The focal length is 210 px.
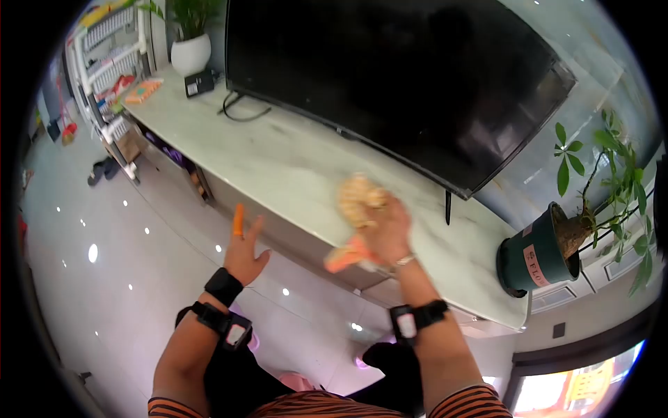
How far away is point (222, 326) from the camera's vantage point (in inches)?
10.49

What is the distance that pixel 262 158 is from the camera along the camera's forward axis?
442mm

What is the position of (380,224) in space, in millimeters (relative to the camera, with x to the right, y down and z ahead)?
(64, 29, 378)

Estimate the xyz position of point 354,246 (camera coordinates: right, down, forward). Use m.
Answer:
(0.017, 0.069, 0.381)

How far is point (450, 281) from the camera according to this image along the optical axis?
417 mm

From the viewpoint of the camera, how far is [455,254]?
17.81 inches

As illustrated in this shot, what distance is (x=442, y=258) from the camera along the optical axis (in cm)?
44.4

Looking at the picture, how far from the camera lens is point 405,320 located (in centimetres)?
27.3

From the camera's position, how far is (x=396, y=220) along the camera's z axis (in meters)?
0.38

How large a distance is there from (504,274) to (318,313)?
0.67 meters

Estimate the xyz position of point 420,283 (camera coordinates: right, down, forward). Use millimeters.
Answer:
(123, 122, 316)

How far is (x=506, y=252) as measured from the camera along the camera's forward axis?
1.476 feet

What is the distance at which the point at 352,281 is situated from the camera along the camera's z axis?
64.2 cm

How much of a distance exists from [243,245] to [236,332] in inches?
6.15

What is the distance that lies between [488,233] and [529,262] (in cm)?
17.3

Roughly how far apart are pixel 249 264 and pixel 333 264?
0.15m
